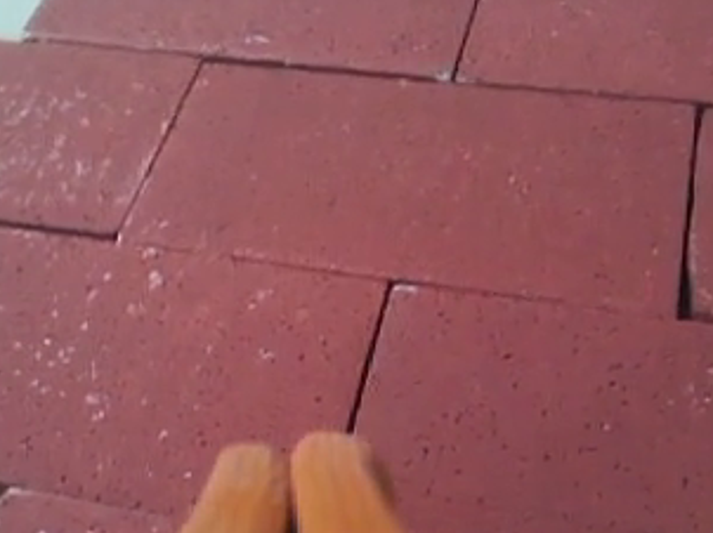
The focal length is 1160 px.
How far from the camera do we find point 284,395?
45.1cm

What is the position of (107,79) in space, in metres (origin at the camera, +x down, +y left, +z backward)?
(-0.095, 0.125, -0.577)

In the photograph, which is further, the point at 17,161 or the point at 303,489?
the point at 17,161

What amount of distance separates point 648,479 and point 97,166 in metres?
0.283

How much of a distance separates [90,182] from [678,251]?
0.261 m

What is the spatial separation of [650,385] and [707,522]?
5.5 centimetres

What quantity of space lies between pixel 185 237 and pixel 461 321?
129 mm

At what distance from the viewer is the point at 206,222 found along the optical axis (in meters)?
0.510

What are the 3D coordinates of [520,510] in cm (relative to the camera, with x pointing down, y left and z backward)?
(8.4, -5.6, -41.0)

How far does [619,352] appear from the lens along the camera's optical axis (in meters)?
0.446

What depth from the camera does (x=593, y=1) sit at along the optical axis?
0.572 meters

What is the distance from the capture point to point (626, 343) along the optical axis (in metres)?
0.448

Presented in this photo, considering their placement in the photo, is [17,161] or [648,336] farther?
[17,161]

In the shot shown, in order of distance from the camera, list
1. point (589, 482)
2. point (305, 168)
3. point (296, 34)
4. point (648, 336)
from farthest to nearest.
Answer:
point (296, 34) > point (305, 168) > point (648, 336) > point (589, 482)

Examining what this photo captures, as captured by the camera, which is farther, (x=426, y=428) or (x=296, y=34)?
(x=296, y=34)

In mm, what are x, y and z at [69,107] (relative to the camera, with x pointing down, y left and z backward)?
(-79, 142, -567)

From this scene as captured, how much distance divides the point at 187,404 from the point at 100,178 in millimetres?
136

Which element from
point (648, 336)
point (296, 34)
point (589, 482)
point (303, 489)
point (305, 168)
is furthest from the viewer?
point (296, 34)

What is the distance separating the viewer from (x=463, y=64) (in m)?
0.555

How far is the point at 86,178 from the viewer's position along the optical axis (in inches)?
21.06

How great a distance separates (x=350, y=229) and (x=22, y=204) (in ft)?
0.509

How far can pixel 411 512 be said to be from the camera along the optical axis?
0.414 metres

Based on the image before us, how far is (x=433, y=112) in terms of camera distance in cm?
53.8
